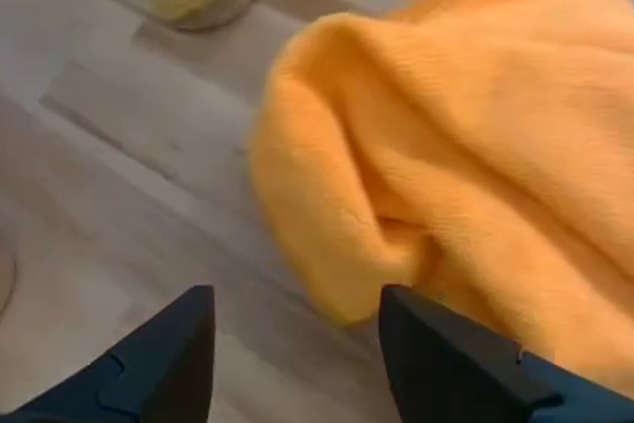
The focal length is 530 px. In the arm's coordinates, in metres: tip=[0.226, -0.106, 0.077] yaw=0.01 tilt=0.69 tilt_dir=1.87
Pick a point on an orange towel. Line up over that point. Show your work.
Orange towel: pixel (508, 141)
Where the gripper would land: (333, 337)
Offset right in the image ≈ 0.059 m
Offset up in the image ≈ 0.053 m
Image right, in the arm's axes = (cos(yaw), sin(yaw)) = (cos(0.01), sin(0.01)) = (1.000, 0.010)
Image up, in the arm's axes = (-sin(yaw), cos(yaw)) = (-0.010, 1.000)
Move = offset right × image right + offset up × image up = 0.059 × (1.000, 0.010) + 0.053 × (-0.010, 1.000) = (0.058, 0.054) m
Goal = tip + move = (0.226, -0.106) + (0.058, 0.054) = (0.284, -0.052) m
Distance to move = √(0.058² + 0.054²) = 0.079 m
Lined up to begin with (within 0.02 m)? 0.079 ≥ 0.02, so no
